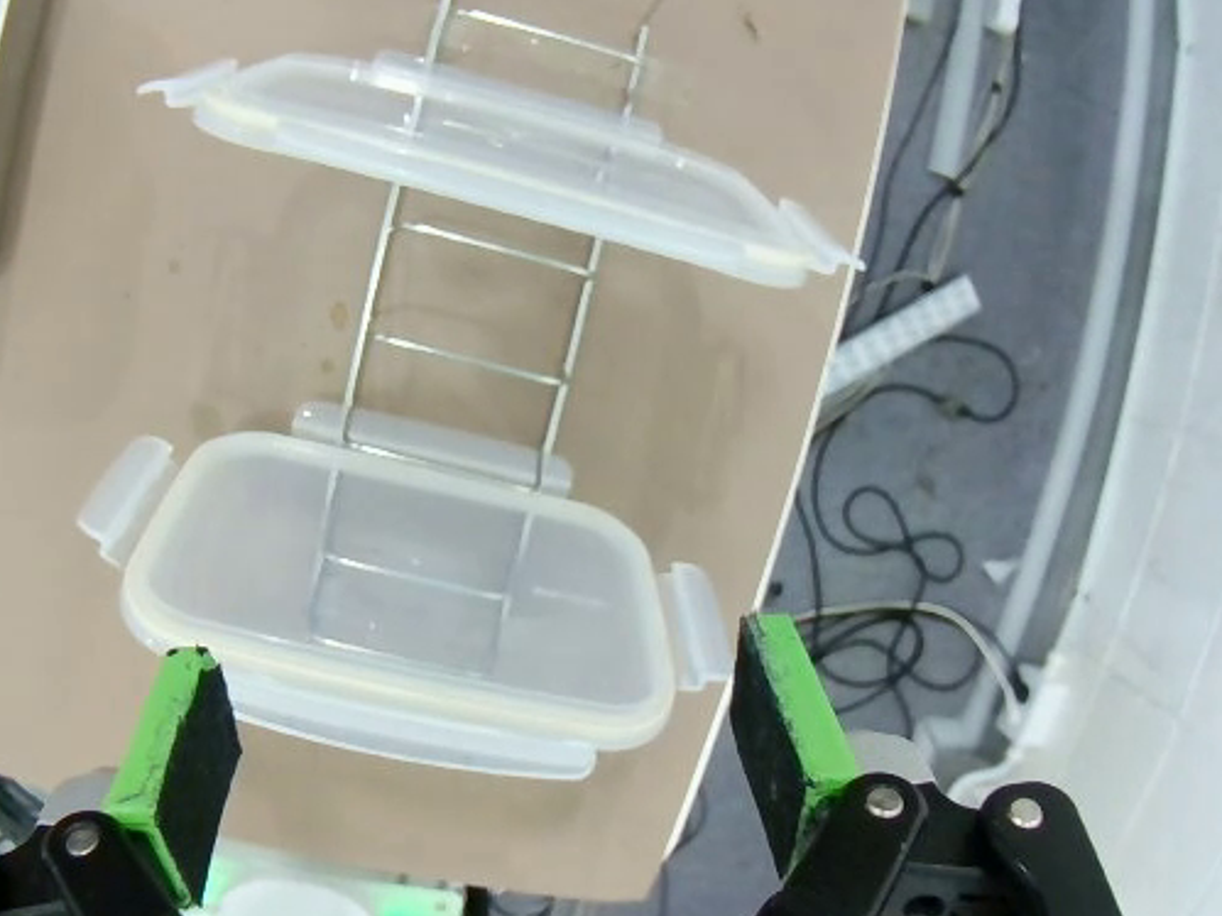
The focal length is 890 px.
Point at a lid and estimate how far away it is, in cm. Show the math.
Location: (412, 589)
Opposite edges: (147, 528), (667, 648)
Apparent span = √((667 - 147)² + (648 - 528)²) = 534 px
Actual span ≈ 18.5 cm
Depth = focal length × actual span / apparent span = 890 × 18.5 / 534 = 30.8 cm
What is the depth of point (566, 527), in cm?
36.5
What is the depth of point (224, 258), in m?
0.375
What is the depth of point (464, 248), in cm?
37.9
